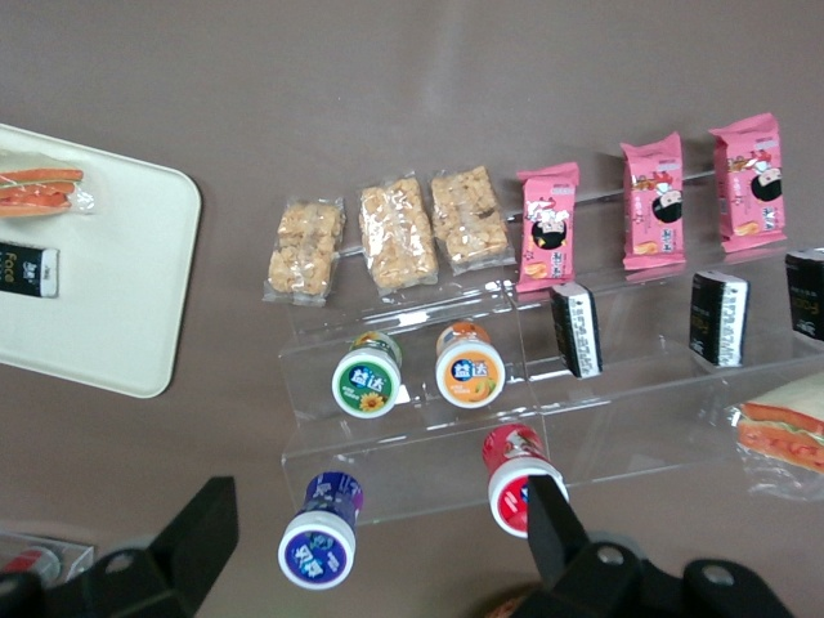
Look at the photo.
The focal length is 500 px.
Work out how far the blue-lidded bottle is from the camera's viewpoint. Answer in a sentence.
The distance between the lens and the blue-lidded bottle is 35.7 centimeters.

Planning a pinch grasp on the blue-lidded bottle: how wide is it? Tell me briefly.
The estimated width of the blue-lidded bottle is 4.9 centimeters.

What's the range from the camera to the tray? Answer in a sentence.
The distance between the lens and the tray is 56.7 centimeters.

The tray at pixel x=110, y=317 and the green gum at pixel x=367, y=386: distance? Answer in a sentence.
Between the tray and the green gum, the distance is 36.0 centimeters.

